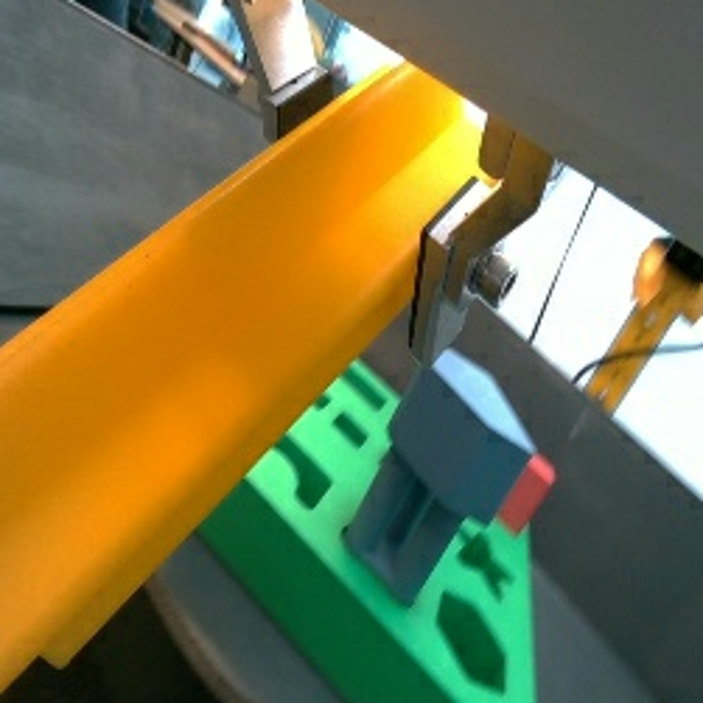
Query: What's the depth of the spot at pixel [393, 253] in this frame? Give it in centimeters. A rough figure will do.
Result: about 12 cm
Query: What's the depth of the spot at pixel [301, 452] in this frame? Give it in centimeters. A rough figure will do.
Result: about 31 cm
Query: What's the depth of the spot at pixel [396, 208] in this frame? Give it in centimeters. A rough figure will do.
Result: about 12 cm
Query: What's the depth of the spot at pixel [452, 247] in this frame? Give it in centimeters. A rough figure will do.
Result: about 11 cm
